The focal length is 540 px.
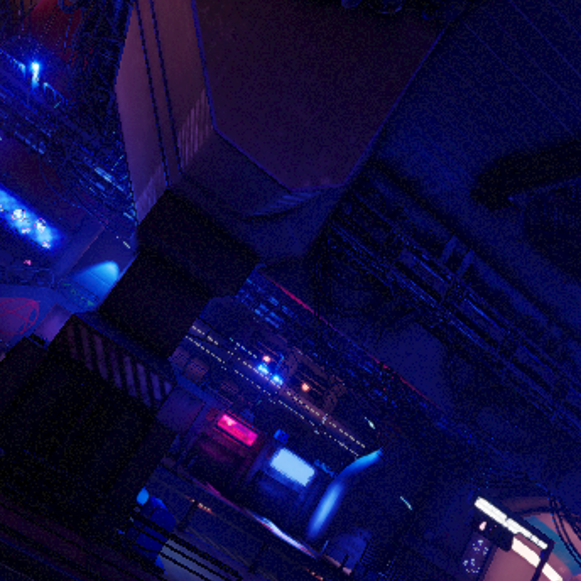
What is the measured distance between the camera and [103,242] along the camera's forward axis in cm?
5350

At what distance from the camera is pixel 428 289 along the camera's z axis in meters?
16.5

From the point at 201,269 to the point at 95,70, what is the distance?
1778 centimetres

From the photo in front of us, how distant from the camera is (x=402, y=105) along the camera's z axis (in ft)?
46.8

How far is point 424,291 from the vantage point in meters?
16.2

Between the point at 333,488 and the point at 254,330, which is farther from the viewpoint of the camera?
the point at 254,330

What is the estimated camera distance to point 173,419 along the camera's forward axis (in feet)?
120

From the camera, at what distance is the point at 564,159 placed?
12.2 m

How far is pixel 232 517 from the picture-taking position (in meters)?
28.3

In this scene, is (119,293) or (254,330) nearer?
(119,293)

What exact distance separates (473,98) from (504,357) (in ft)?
26.2

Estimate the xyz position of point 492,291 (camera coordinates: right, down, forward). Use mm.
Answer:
(7122, 1, 19689)

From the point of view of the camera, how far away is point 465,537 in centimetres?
3956

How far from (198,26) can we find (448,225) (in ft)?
37.9

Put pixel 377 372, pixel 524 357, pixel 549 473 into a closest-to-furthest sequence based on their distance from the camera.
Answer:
pixel 524 357 < pixel 549 473 < pixel 377 372

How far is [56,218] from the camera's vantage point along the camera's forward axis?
46420 millimetres

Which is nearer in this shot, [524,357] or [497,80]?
[497,80]

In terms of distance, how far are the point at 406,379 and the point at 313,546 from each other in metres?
22.9

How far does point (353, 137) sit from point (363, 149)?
291mm

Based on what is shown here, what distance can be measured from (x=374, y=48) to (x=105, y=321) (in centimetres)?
841

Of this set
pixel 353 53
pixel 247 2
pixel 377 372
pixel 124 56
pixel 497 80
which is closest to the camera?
pixel 247 2

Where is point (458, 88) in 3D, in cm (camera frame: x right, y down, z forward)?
(389, -473, 1279)

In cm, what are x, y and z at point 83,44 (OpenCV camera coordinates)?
(-851, -1008, 2150)
